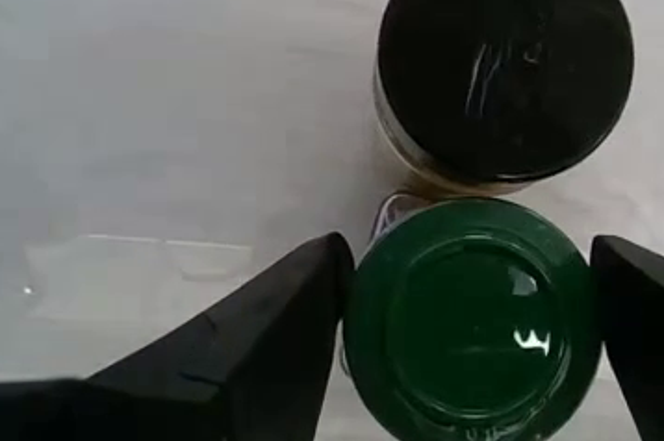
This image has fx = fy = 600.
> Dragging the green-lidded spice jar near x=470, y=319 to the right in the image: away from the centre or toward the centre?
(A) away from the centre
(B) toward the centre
(A) away from the centre
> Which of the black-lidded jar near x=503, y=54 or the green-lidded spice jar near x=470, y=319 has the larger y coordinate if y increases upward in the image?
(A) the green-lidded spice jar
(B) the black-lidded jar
(B) the black-lidded jar
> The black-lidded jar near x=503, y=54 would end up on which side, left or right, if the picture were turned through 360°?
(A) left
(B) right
(B) right
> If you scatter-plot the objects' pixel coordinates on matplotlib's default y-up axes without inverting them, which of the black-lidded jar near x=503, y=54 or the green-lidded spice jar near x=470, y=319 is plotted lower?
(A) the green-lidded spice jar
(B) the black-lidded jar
(B) the black-lidded jar
